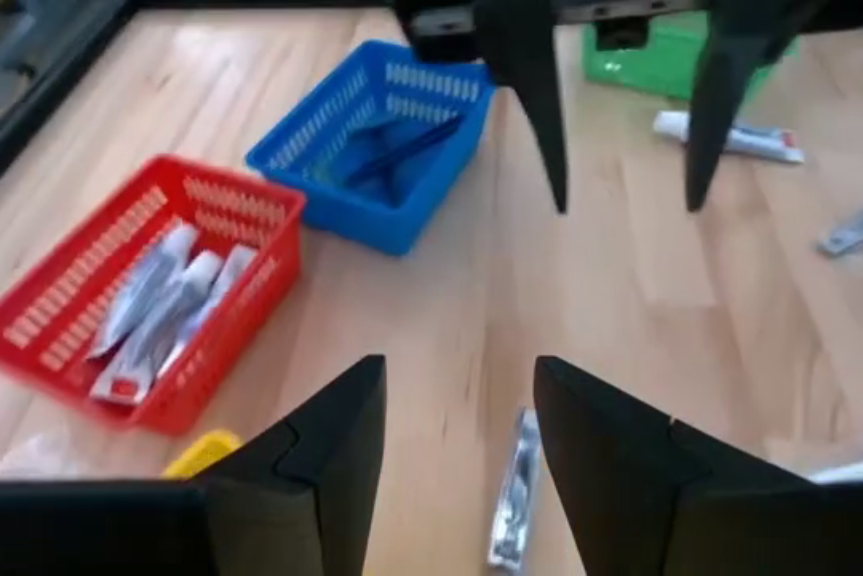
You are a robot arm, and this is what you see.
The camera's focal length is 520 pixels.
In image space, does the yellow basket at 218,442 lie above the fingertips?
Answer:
No
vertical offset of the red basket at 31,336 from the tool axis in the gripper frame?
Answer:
59 millimetres down
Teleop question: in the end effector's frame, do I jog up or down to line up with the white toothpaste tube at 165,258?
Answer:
Down
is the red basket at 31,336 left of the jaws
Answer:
Yes
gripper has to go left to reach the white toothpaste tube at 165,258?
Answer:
Yes
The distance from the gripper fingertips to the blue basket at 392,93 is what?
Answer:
337 millimetres
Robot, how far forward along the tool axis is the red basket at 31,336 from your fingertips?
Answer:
150 millimetres
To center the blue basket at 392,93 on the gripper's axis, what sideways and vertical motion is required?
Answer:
30 millimetres left; 64 millimetres up
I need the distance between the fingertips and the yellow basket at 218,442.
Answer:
138 millimetres
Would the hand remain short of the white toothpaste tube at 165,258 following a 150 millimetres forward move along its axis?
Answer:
Yes
